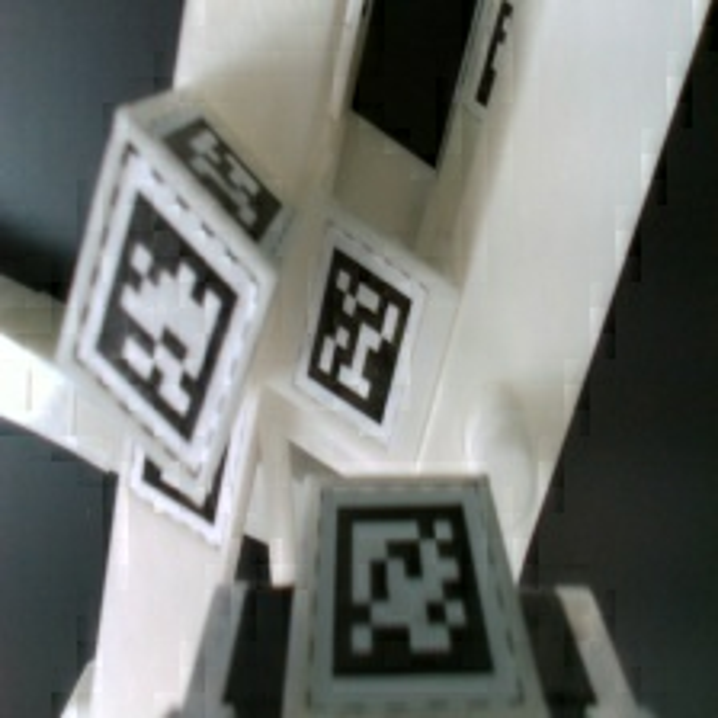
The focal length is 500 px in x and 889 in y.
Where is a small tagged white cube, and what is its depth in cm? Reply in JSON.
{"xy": [174, 277], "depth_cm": 8.8}
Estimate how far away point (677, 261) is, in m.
0.210
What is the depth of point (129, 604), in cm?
13.9
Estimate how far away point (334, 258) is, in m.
0.116
